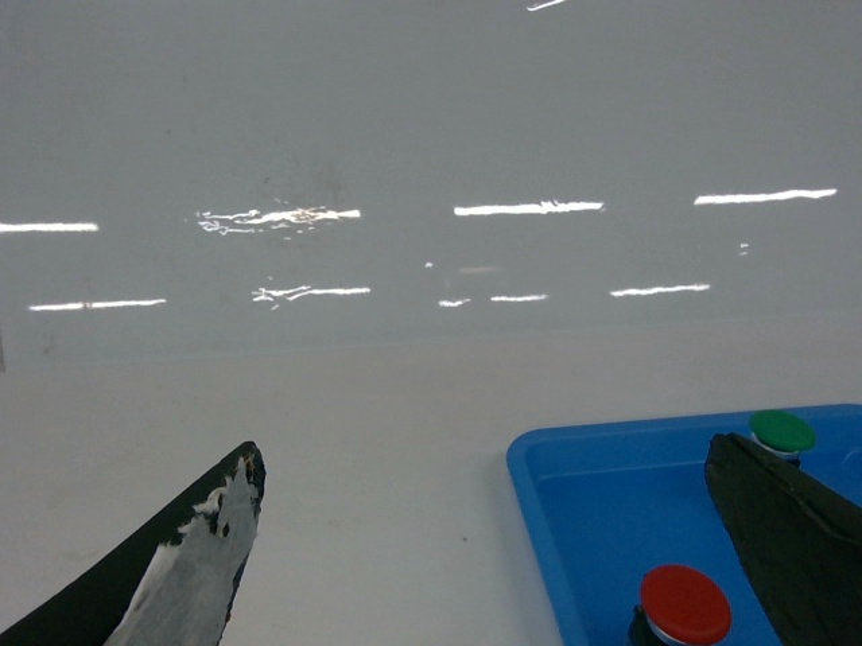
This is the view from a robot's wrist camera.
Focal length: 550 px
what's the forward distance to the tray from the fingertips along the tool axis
8.0 inches

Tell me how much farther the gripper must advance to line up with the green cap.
7.8 inches

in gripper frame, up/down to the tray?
down 9.3 inches

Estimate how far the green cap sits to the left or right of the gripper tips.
right 8.3 inches

